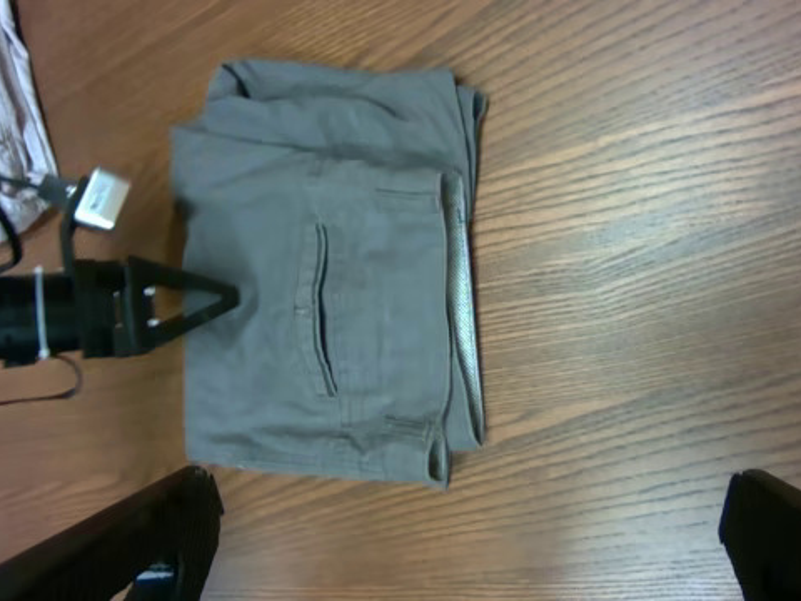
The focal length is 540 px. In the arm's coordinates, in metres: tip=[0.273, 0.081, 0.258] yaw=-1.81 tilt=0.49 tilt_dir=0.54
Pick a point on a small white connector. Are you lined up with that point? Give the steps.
Small white connector: at (100, 197)
Going straight down, the gripper lands at: (621, 318)
Error right in the image ≈ -0.337 m
Error up in the image ≈ 0.078 m
Image right, in the arm's axes = (cos(yaw), sin(yaw)) = (cos(-1.81), sin(-1.81)) = (-0.237, -0.972)
Image up, in the arm's axes = (-sin(yaw), cos(yaw)) = (0.972, -0.237)
Move = error right * image right + error up * image up = -0.337 * (-0.237, -0.972) + 0.078 * (0.972, -0.237) = (0.156, 0.309) m
New position = tip + move = (0.273, 0.081) + (0.156, 0.309) = (0.429, 0.390) m
Distance to move = sqrt(0.156^2 + 0.309^2) = 0.346 m
Lined up (within 0.02 m)? 0.346 >= 0.02, so no
